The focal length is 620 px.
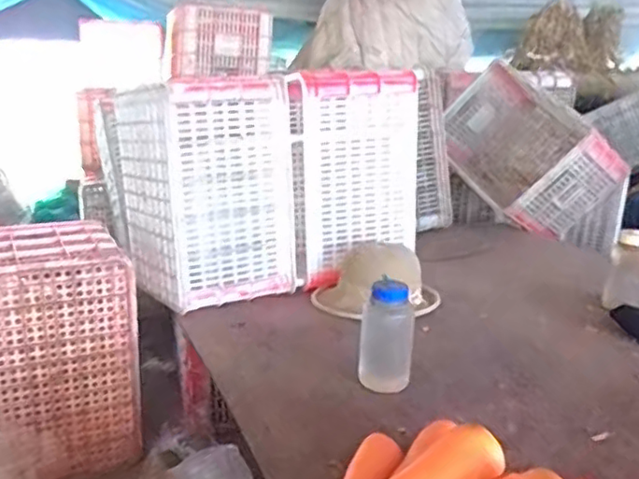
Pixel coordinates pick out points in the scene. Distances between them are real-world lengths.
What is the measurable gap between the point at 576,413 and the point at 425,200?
94.6cm

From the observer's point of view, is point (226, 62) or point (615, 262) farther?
point (226, 62)

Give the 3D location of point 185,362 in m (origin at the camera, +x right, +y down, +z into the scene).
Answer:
(-0.312, 0.287, 1.411)

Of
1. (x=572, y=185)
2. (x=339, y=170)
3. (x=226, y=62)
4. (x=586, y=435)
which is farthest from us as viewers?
(x=226, y=62)

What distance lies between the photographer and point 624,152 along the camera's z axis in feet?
8.60

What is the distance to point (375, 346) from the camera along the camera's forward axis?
968 mm

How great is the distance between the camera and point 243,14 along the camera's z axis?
2032mm

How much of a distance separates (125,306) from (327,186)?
525 millimetres

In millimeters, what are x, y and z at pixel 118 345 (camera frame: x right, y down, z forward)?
(-409, 217, 1219)

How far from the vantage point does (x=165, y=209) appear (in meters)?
1.29

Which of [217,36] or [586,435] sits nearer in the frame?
[586,435]

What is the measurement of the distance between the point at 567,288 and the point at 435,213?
513 millimetres

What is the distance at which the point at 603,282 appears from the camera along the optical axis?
55.15 inches

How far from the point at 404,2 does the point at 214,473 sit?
2081mm

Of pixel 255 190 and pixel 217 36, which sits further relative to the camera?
pixel 217 36

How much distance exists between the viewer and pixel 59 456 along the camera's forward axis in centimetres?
122.3

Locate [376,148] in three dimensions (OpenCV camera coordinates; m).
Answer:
(0.126, -0.205, 1.447)

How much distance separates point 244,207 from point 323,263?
24.0 cm

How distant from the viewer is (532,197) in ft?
6.10

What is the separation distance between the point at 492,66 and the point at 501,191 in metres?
0.40

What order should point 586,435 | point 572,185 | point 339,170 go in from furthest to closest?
point 572,185 → point 339,170 → point 586,435

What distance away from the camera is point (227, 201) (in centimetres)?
131.5

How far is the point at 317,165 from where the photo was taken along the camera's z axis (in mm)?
1402
